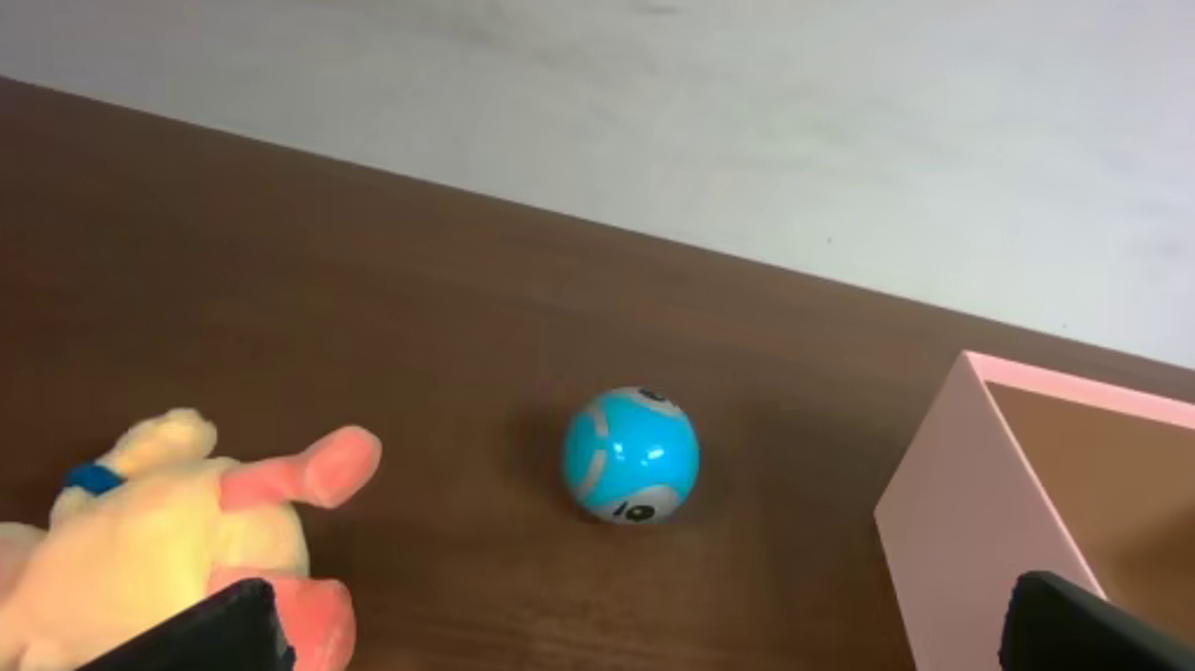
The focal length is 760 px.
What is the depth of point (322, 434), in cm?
34.5
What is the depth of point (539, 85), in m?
0.567
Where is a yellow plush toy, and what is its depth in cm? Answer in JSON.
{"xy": [126, 544], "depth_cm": 21.9}
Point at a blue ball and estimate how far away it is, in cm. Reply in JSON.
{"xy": [630, 457], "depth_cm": 31.0}
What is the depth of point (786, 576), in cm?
34.0
